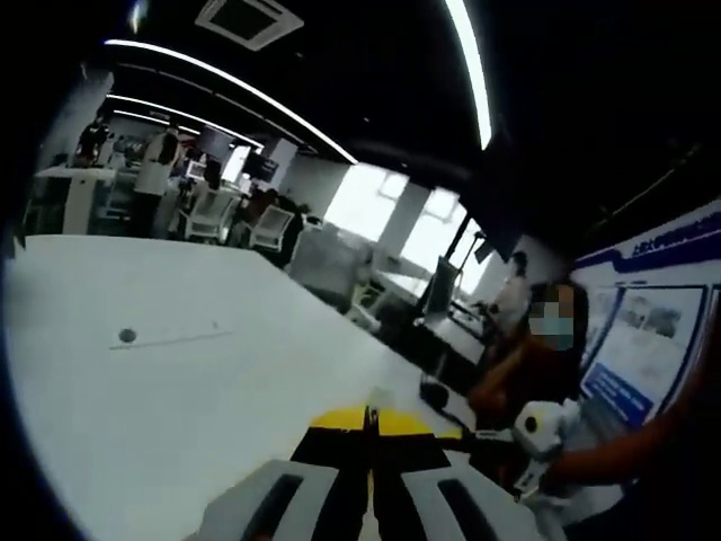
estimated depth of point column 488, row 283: 392cm.
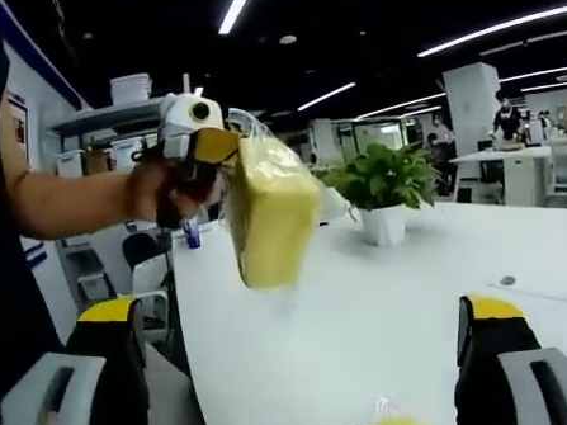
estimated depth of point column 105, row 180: 30cm.
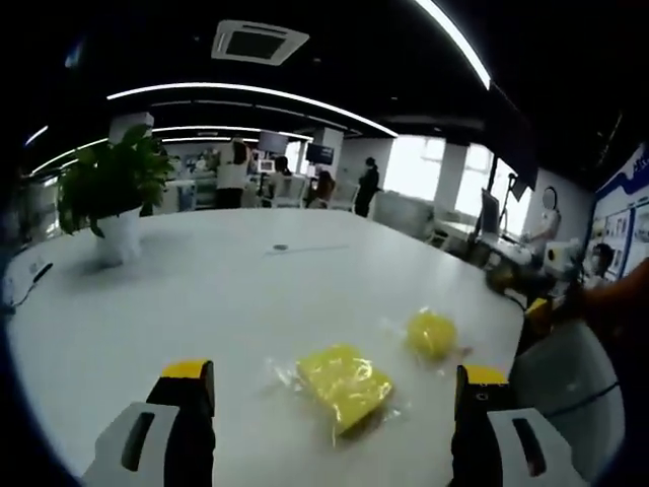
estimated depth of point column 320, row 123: 531cm.
